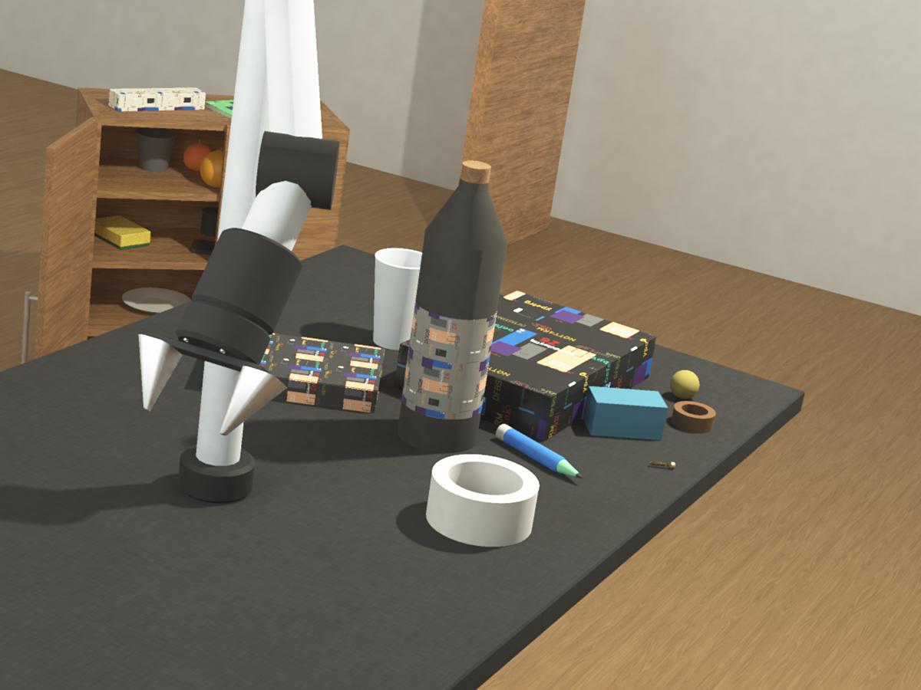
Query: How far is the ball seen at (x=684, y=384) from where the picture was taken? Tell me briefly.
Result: Estimated at 2.12 meters.
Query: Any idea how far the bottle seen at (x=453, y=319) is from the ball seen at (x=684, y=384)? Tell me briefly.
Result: 0.40 meters or so.
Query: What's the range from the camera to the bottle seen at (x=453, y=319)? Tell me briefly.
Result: Its depth is about 1.84 meters.
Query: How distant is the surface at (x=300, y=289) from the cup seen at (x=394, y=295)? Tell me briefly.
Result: About 0.23 meters, straight-line.
